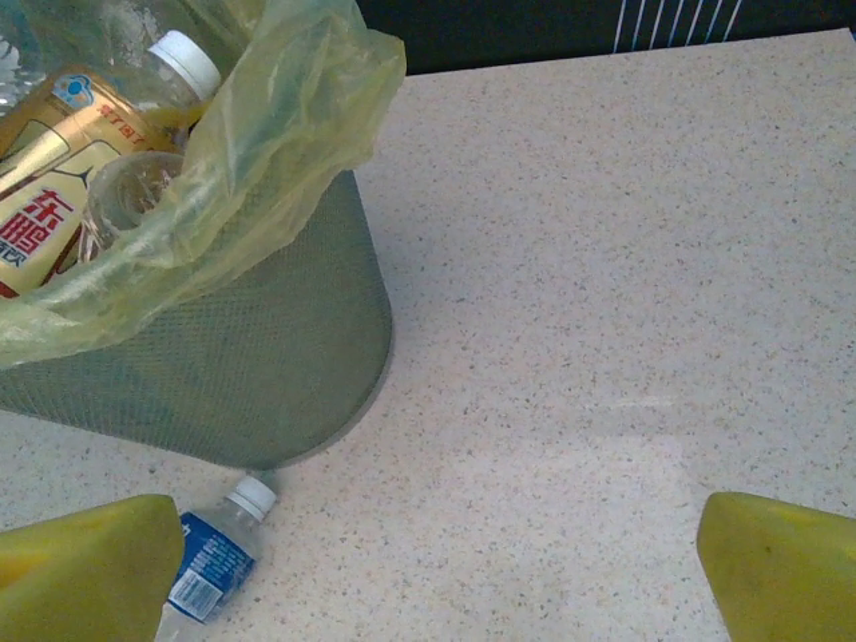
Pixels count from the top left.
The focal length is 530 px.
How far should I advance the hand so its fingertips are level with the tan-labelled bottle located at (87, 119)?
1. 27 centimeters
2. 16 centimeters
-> 2
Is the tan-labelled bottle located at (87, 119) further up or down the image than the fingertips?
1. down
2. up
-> 2
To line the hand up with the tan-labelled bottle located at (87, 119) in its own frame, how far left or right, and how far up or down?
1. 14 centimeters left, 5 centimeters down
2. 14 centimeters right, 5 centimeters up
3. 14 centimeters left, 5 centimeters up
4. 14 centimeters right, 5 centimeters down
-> 3
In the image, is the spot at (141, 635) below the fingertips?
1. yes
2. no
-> 1
